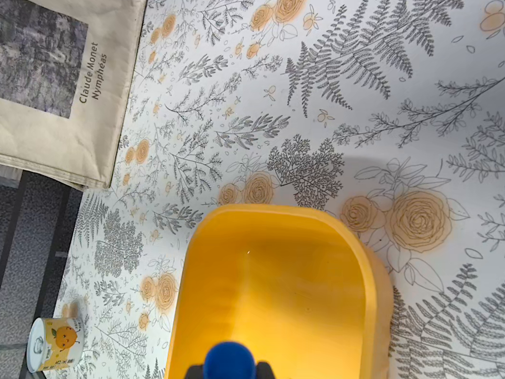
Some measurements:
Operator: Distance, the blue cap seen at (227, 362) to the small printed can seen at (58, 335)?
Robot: 51.8 cm
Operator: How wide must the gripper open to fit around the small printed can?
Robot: 8.8 cm
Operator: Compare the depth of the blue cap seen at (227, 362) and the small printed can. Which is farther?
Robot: The small printed can
